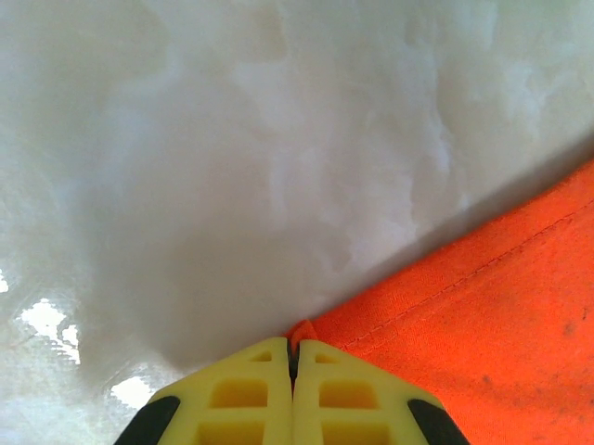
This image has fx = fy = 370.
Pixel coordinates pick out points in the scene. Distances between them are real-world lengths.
1. How much is the distance from the spot at pixel (x=173, y=260) to the spot at pixel (x=398, y=136)? Answer in a sentence.
The vector from the spot at pixel (x=173, y=260) to the spot at pixel (x=398, y=136) has a length of 6.4 centimeters.
2. Now find how far the spot at pixel (x=577, y=25) is from the spot at pixel (x=410, y=235). Reply in plain English.
Straight-line distance, the spot at pixel (x=410, y=235) to the spot at pixel (x=577, y=25): 7.5 centimeters.
3. How much distance separates the camera from the spot at pixel (x=173, y=260)? Answer in a sentence.
The spot at pixel (x=173, y=260) appears at a camera distance of 8.6 centimeters.
4. The spot at pixel (x=410, y=235) or the spot at pixel (x=111, y=250): which one is nearer the camera? Answer in a sentence.
In the depth comparison of the spot at pixel (x=410, y=235) and the spot at pixel (x=111, y=250), the closer one is the spot at pixel (x=111, y=250).
5. Looking at this photo, what's the depth of the spot at pixel (x=577, y=25)? Answer in a sentence.
The spot at pixel (x=577, y=25) has a depth from the camera of 10.1 centimeters.
